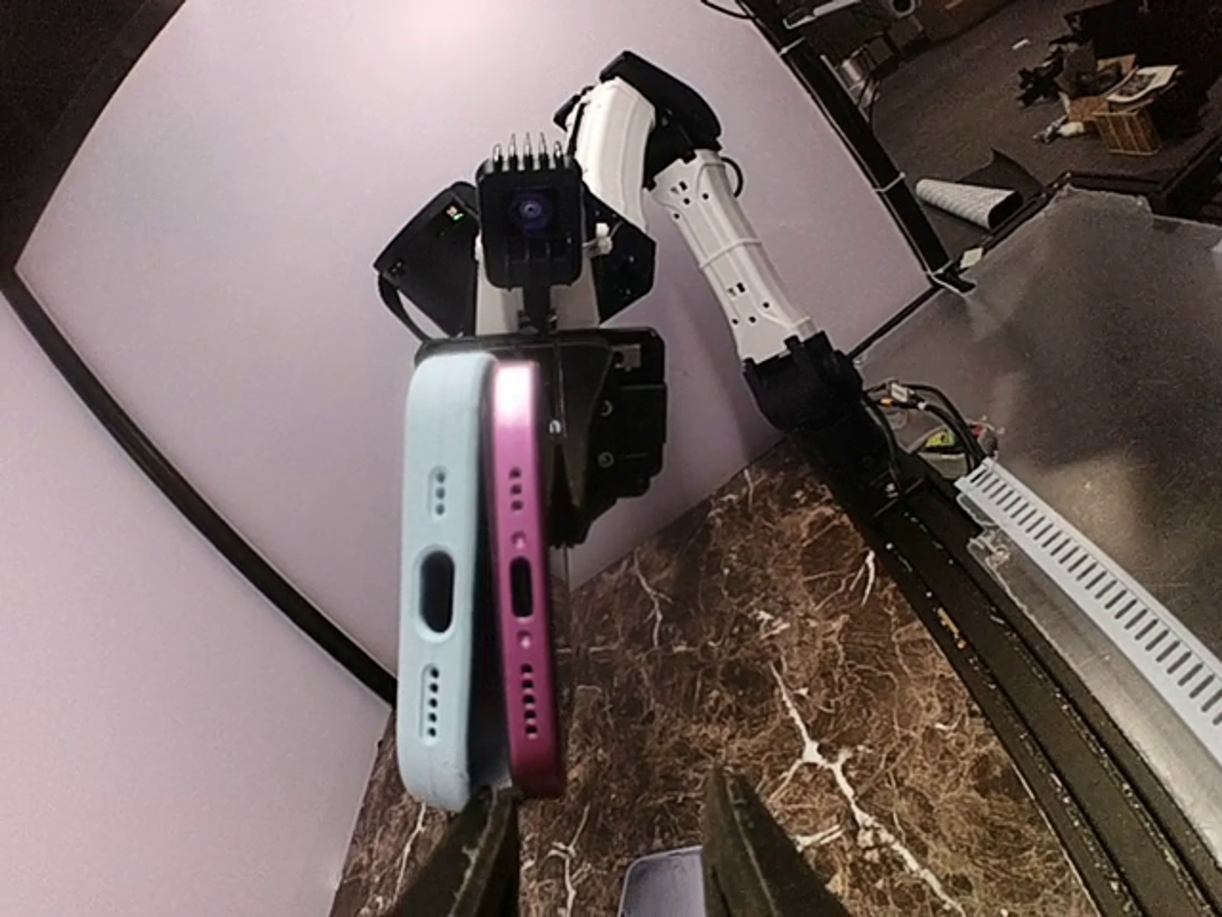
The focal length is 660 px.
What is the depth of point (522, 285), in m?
0.229
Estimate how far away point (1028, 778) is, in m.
0.276
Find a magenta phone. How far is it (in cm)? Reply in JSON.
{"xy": [520, 516], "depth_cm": 8.8}
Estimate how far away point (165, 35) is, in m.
0.606
